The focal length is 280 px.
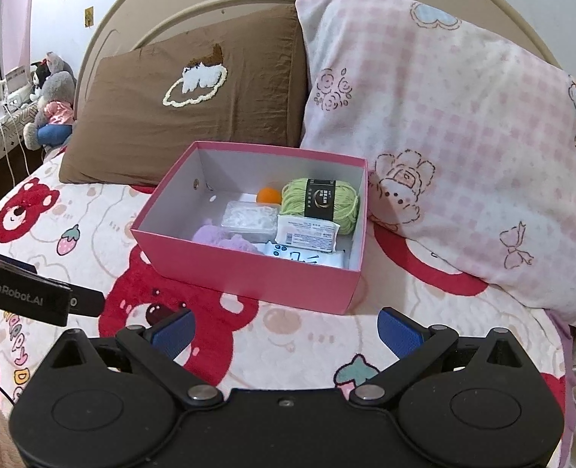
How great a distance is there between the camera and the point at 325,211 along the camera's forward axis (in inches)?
15.78

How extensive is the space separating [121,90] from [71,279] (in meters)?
0.431

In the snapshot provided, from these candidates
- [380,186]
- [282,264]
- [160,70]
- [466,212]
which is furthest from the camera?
[160,70]

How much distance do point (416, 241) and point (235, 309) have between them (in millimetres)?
299

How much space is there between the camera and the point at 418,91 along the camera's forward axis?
0.331 metres

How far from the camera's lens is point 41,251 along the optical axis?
41.0 centimetres

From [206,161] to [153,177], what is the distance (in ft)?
0.447

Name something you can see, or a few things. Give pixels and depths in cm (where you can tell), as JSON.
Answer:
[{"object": "clear plastic case", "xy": [250, 219]}, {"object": "brown pillow", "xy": [195, 109], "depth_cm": 44.9}, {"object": "orange ball", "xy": [268, 195], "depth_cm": 45.4}, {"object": "blue-and-white tissue pack", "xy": [302, 258]}, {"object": "pink box", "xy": [248, 272], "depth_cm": 31.9}, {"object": "green yarn ball", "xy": [320, 204], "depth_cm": 40.0}]

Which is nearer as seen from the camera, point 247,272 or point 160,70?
point 247,272

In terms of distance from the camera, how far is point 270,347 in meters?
0.324

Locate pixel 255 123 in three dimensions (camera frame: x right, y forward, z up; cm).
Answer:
(-5.2, 43.5, 17.9)

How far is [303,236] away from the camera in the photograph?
394mm

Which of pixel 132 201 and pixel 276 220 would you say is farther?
pixel 132 201

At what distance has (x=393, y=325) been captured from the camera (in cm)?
11.0

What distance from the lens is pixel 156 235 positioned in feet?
1.003

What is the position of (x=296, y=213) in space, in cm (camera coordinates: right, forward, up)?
(1.2, 40.9, 2.9)

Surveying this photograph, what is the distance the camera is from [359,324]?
0.342 meters

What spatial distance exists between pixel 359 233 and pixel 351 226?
7.0 cm
